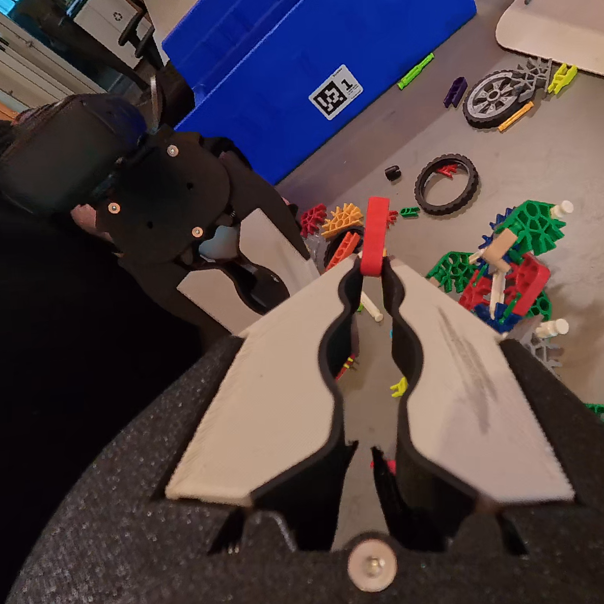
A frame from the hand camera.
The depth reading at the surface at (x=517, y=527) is 0.05m.
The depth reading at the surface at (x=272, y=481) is 0.07m.
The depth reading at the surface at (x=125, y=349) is 0.34m.
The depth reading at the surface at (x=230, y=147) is 0.28m.
